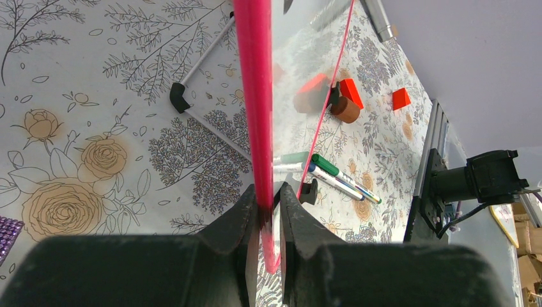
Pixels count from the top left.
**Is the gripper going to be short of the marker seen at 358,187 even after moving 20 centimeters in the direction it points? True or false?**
False.

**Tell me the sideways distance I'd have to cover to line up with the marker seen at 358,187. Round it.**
Right by 5 inches.

